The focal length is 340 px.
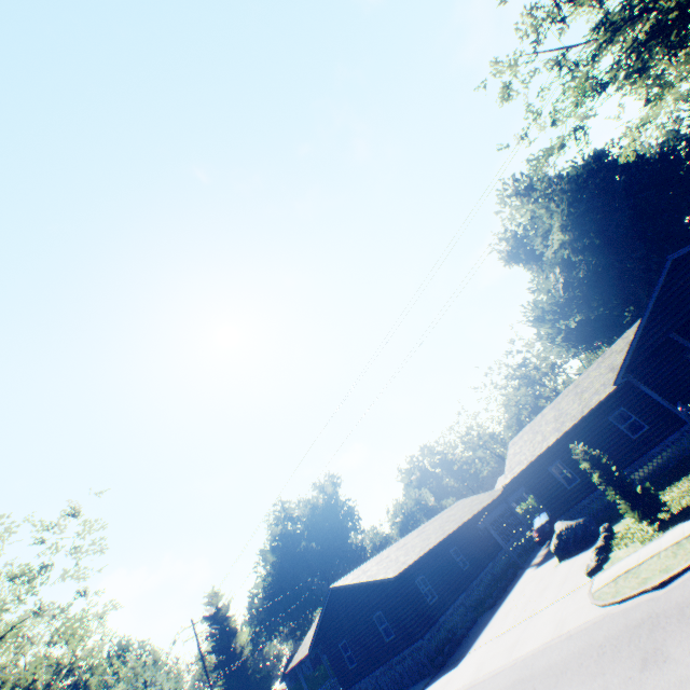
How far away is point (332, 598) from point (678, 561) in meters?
23.9

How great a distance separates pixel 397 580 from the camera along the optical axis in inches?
914

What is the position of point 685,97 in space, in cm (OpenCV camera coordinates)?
(1673, -1217, 1697)

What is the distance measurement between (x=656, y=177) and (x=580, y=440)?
112ft

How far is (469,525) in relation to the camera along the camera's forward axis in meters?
30.9

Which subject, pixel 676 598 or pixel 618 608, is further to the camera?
pixel 618 608

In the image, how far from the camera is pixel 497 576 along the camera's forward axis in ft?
91.2

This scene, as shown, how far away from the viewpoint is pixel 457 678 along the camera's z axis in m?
14.3

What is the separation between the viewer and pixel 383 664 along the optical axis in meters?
23.0

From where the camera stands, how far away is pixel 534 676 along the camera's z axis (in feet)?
32.7

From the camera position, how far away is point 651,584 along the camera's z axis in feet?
30.8

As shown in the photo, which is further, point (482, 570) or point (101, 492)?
point (482, 570)

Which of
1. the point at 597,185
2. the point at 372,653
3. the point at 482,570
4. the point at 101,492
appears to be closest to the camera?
the point at 372,653

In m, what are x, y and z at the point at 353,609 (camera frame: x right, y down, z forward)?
(0.58, 19.13, 24.94)

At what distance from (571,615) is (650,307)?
1294cm

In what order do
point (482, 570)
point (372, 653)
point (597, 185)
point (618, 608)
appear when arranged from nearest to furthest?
point (618, 608) → point (372, 653) → point (482, 570) → point (597, 185)

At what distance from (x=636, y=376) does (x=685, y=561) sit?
13883mm

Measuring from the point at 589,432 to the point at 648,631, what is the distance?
15853 millimetres

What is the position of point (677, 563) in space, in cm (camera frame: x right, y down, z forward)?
(904, 593, 938)

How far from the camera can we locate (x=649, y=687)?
650 cm

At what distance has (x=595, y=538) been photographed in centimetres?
1753

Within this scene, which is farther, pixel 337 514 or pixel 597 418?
pixel 337 514

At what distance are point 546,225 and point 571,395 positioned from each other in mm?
18666
